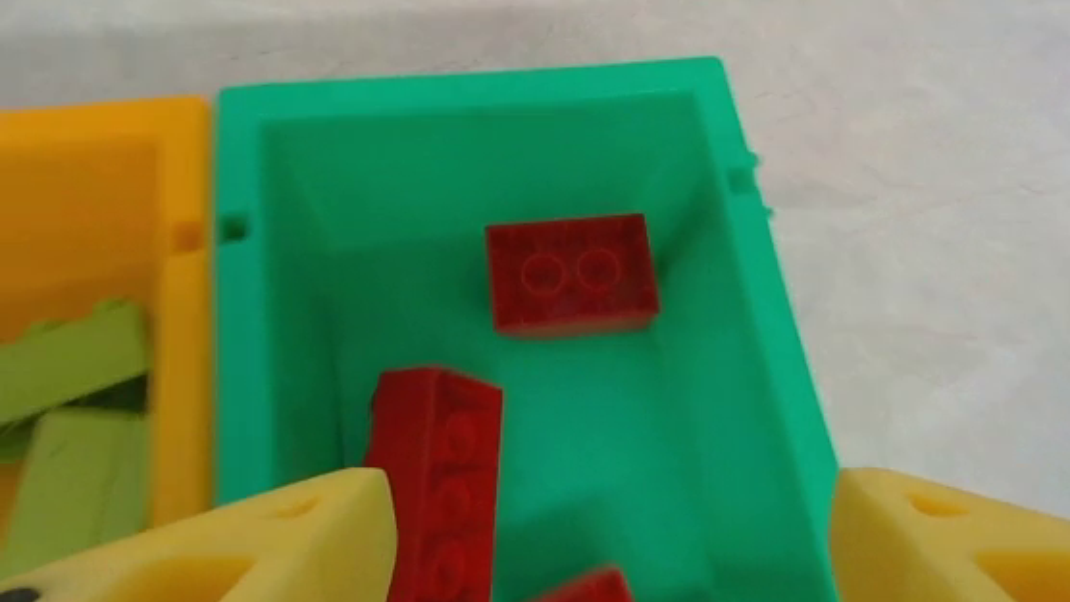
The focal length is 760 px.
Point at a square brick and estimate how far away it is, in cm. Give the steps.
Pixel: (572, 272)
Opposite edges: (491, 284), (652, 268)
Size in the image = sqrt((652 - 491)^2 + (284 - 268)^2) = 162 px
Real size: about 4.7 cm
Depth = focal length * real size / size in the image = 760 * 4.7 / 162 = 22.0 cm
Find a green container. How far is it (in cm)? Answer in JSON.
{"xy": [464, 97], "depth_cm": 17.7}
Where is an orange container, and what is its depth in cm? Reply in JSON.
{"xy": [97, 172], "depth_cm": 16.8}
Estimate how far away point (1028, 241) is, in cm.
27.6
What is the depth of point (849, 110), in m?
0.287
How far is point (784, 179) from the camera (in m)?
0.271
